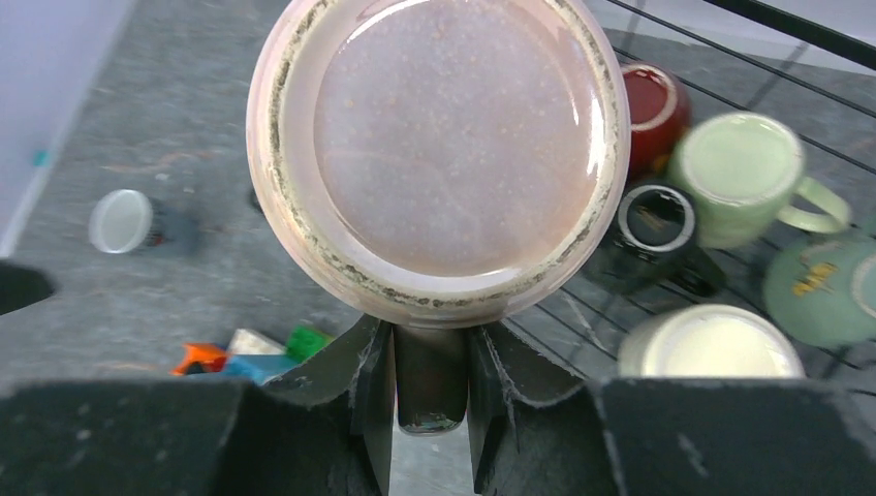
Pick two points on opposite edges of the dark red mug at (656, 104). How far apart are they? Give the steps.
True size ≈ 8.3 cm
Endpoints: (655, 66), (660, 170)
Apparent size = sqrt((660 - 655)^2 + (170 - 66)^2) = 104 px
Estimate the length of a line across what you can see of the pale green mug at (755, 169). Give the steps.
True size ≈ 9.1 cm
Endpoints: (747, 112), (764, 232)
Apparent size = sqrt((764 - 747)^2 + (232 - 112)^2) = 121 px
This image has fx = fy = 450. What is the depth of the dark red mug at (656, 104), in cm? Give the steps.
Depth = focal length * true size / apparent size = 450 * 8.3 / 104 = 35.9 cm
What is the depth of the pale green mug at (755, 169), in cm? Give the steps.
Depth = focal length * true size / apparent size = 450 * 9.1 / 121 = 33.8 cm
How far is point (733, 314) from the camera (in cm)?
30.0
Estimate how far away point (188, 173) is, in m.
0.563
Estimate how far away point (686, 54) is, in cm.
45.7
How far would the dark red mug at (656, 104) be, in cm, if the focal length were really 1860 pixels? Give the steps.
Depth = focal length * true size / apparent size = 1860 * 8.3 / 104 = 148.4 cm
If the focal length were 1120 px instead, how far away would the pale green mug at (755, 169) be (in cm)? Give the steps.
Depth = focal length * true size / apparent size = 1120 * 9.1 / 121 = 84.2 cm
